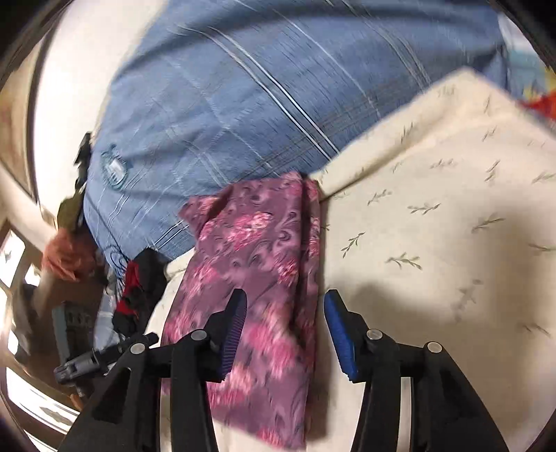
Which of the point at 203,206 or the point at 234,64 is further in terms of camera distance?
the point at 203,206

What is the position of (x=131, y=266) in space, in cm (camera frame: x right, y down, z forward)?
(-43.5, 8.2, 50.6)

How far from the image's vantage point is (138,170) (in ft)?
1.14

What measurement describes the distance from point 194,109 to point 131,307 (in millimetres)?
569

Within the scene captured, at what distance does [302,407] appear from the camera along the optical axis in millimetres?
100

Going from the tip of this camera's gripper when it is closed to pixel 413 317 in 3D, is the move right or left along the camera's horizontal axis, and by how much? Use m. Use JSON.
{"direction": "right", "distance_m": 0.079}

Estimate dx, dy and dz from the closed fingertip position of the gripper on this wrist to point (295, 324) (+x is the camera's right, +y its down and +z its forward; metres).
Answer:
(0.009, 0.026, 0.017)

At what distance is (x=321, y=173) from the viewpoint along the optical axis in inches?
9.49

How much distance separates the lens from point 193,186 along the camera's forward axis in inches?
12.91

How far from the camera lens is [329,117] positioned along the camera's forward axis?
208 millimetres

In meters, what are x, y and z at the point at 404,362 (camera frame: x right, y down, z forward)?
(0.048, 0.048, 0.063)

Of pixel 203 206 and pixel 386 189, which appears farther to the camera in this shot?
pixel 203 206

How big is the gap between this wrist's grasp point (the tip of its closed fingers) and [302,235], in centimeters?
8.1

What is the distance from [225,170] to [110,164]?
1.108 ft

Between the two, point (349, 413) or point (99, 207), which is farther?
point (99, 207)

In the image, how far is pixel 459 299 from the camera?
0.296ft

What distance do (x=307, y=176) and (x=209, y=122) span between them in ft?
0.51

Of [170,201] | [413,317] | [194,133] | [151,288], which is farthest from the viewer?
[151,288]

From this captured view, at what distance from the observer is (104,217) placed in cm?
49.5

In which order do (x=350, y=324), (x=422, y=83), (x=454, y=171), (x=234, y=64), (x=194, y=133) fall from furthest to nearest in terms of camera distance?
(x=194, y=133)
(x=234, y=64)
(x=422, y=83)
(x=454, y=171)
(x=350, y=324)

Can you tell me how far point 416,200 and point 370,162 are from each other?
7.6cm

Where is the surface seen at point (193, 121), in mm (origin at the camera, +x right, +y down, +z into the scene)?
(-126, -165, 255)

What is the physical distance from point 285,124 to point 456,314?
0.799 feet

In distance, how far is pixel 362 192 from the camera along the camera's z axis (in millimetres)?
201

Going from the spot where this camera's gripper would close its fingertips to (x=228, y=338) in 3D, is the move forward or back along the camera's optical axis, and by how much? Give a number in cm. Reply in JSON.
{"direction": "back", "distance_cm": 4.9}

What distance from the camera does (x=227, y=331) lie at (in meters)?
0.08

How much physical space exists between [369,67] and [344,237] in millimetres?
188
